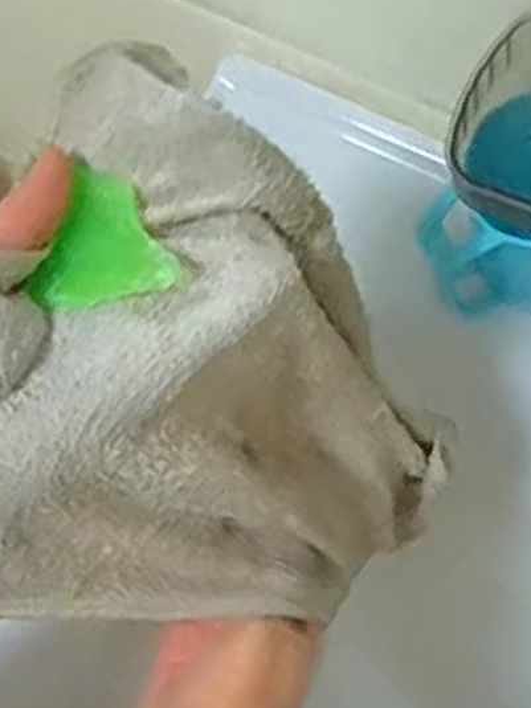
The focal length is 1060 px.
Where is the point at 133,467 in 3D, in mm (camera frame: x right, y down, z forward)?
(-41, 35, 326)

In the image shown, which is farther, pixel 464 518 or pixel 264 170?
pixel 464 518

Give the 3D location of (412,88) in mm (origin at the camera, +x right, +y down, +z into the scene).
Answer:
(87, -155, 640)

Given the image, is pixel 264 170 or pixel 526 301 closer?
pixel 264 170

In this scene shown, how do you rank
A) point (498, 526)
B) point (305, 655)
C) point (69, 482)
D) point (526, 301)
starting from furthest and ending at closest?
point (498, 526) → point (526, 301) → point (305, 655) → point (69, 482)

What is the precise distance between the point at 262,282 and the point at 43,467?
0.096m

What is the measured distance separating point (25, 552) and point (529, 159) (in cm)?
35.5

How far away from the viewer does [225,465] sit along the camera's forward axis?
1.180 ft

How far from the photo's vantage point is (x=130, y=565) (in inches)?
13.46

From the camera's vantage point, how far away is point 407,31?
62.7 cm

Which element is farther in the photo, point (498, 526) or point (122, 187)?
point (498, 526)

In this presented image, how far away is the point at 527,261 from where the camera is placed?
62.1 cm

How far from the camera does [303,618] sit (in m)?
0.391

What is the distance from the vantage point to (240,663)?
36.7 centimetres

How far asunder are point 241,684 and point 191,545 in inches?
2.14

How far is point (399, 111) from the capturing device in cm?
65.8

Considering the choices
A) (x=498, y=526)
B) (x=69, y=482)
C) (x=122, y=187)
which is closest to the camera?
(x=69, y=482)

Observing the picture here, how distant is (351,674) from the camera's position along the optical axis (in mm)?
707

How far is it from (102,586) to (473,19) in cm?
39.4

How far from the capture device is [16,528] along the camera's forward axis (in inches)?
12.29

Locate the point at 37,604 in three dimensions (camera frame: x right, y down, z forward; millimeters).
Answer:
(-70, 77, 322)

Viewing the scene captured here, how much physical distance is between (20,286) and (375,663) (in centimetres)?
45.7

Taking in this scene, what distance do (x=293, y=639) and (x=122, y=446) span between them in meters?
0.111
